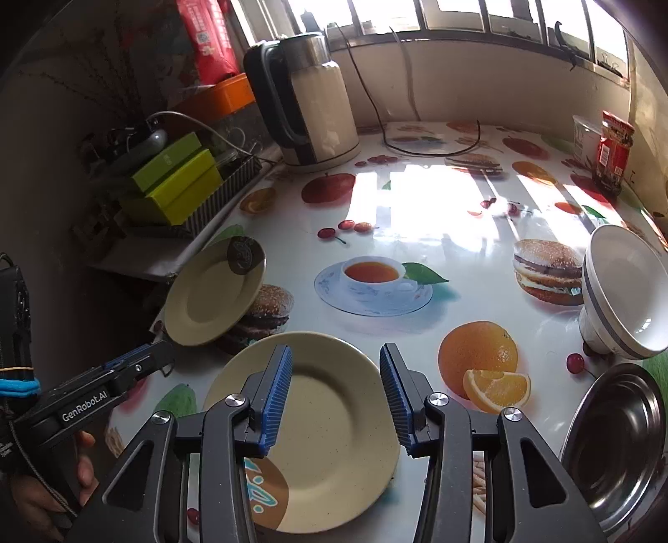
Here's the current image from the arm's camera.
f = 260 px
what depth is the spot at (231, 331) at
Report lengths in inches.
Close to 9.4 in.
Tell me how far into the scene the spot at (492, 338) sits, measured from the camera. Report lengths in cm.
Its depth is about 16.6 cm.
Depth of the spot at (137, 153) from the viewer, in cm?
It's 32.1 cm away.
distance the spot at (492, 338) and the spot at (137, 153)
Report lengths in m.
It's about 0.579 m.
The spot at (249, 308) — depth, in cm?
25.0 cm.
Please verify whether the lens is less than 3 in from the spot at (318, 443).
Nope.
